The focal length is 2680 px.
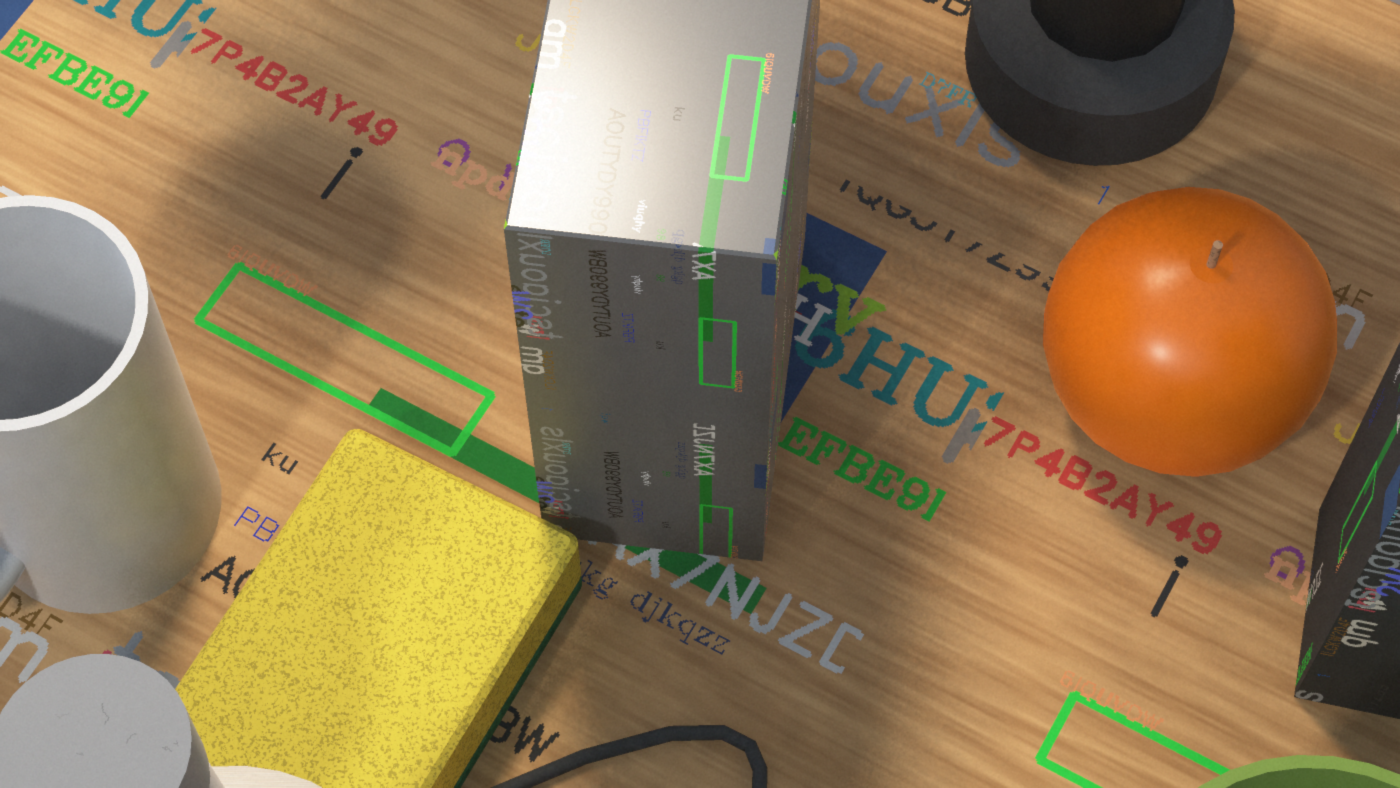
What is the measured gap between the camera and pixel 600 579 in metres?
0.737

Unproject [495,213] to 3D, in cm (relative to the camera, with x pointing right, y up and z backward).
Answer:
(-6.0, 5.3, -79.1)

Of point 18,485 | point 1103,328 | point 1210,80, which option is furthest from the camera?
point 1210,80

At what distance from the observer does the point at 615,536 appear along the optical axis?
2.416 ft

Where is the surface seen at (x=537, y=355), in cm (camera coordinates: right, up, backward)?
(-3.9, 0.9, -64.7)

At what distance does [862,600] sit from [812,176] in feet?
0.450

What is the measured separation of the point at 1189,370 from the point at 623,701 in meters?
0.174

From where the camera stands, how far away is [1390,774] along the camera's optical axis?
0.591 meters

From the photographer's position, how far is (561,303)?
0.623m

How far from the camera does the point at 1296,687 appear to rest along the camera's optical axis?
71.9 cm

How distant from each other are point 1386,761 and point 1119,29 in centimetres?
21.6

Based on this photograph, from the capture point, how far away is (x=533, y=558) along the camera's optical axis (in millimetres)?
707

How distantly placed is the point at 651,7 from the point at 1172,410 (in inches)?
7.15

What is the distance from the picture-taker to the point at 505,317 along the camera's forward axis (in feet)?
2.542

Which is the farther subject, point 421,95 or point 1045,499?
point 421,95

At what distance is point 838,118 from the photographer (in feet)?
2.645

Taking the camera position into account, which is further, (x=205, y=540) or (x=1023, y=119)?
(x=1023, y=119)
